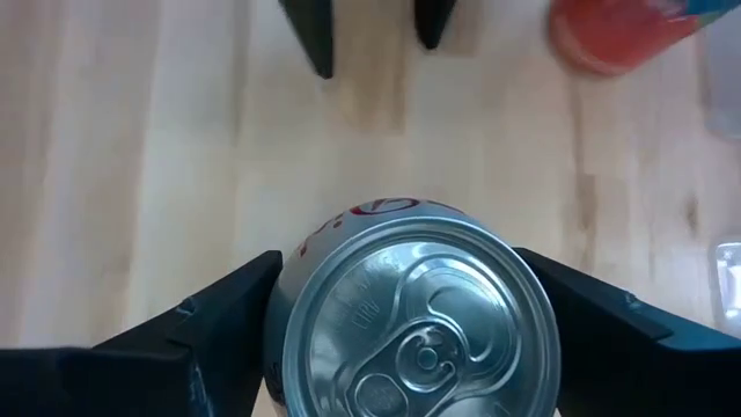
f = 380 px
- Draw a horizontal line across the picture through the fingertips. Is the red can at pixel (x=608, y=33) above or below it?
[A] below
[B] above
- B
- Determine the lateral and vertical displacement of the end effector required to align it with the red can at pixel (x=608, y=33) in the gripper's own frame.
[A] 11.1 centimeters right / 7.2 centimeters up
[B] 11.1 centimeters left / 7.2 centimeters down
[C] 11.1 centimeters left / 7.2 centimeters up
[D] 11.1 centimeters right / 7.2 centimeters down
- A
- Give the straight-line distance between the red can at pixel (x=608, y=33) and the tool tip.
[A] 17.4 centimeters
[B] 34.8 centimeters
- A
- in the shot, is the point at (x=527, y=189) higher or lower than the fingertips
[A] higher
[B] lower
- A
